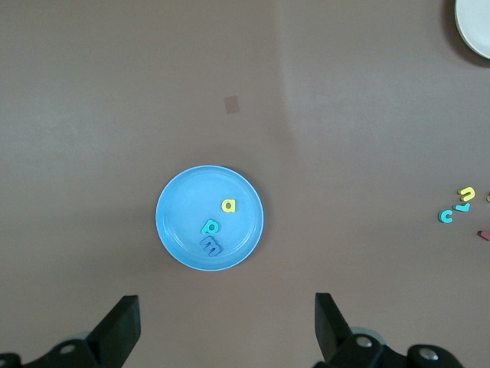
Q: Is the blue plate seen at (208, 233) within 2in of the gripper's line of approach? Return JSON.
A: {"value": false}
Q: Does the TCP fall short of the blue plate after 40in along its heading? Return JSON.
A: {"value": false}
